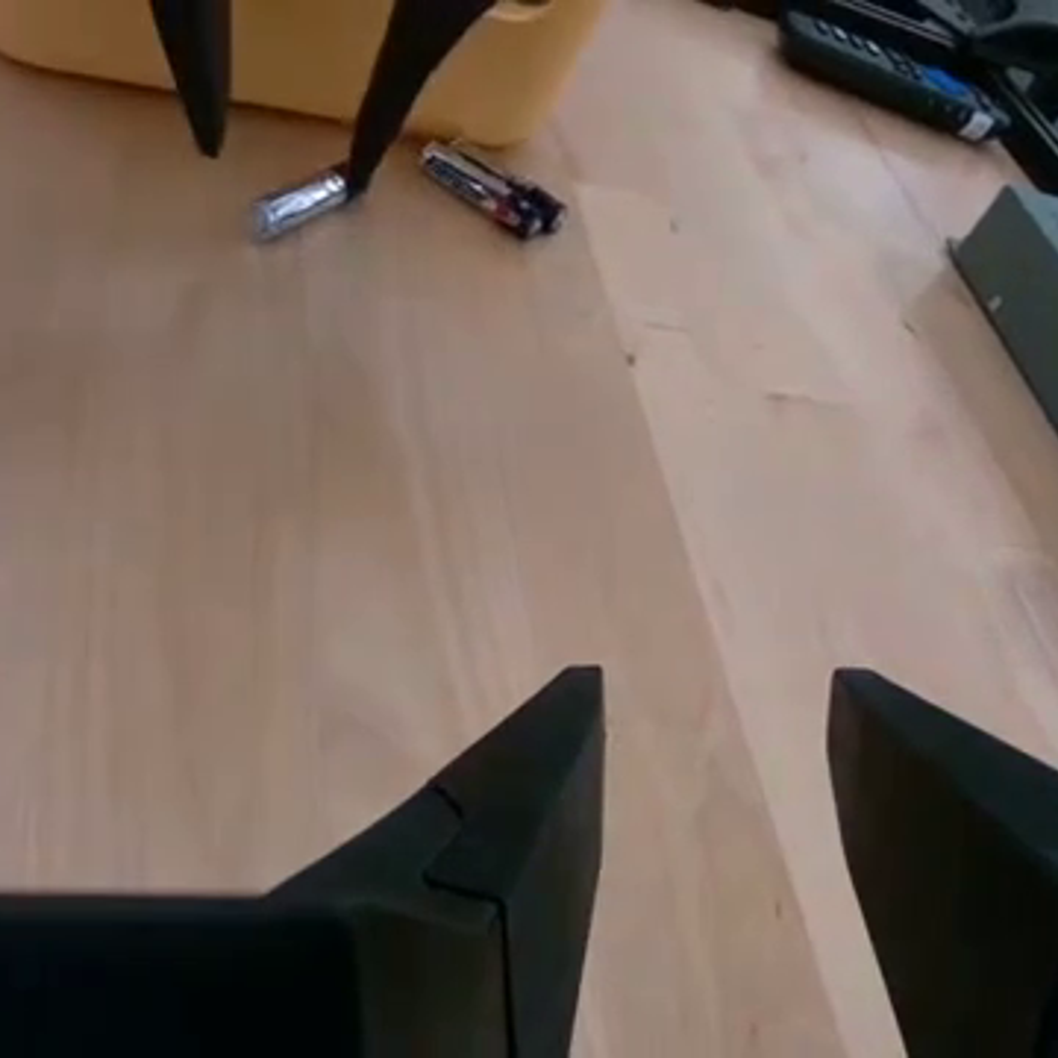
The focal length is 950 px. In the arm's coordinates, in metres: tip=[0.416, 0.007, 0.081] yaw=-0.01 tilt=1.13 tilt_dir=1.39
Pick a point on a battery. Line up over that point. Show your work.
Battery: pixel (521, 207)
Spot straight below the gripper: (520, 952)
Offset right in the image ~ -0.021 m
Offset up in the image ~ 0.220 m
Image right, in the arm's axes = (cos(yaw), sin(yaw)) = (cos(-0.01), sin(-0.01)) = (1.000, -0.010)
Image up, in the arm's axes = (-sin(yaw), cos(yaw)) = (0.010, 1.000)
Move = offset right * image right + offset up * image up = -0.021 * (1.000, -0.010) + 0.220 * (0.010, 1.000) = (-0.019, 0.220) m
Target = tip + move = (0.416, 0.007) + (-0.019, 0.220) = (0.397, 0.227) m
Length of the move = sqrt((-0.019)**2 + 0.220**2) = 0.221 m
Lined up to begin with (within 0.02 m)? 0.221 >= 0.02, so no
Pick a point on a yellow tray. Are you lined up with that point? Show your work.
Yellow tray: pixel (307, 42)
Spot straight below the gripper: (520, 952)
Offset right in the image ~ -0.092 m
Offset up in the image ~ 0.226 m
Image right, in the arm's axes = (cos(yaw), sin(yaw)) = (cos(-0.01), sin(-0.01)) = (1.000, -0.010)
Image up, in the arm's axes = (-sin(yaw), cos(yaw)) = (0.010, 1.000)
Move = offset right * image right + offset up * image up = -0.092 * (1.000, -0.010) + 0.226 * (0.010, 1.000) = (-0.090, 0.227) m
Target = tip + move = (0.416, 0.007) + (-0.090, 0.227) = (0.326, 0.234) m
Length of the move = sqrt((-0.090)**2 + 0.227**2) = 0.244 m
Lined up (within 0.02 m)? 0.244 >= 0.02, so no
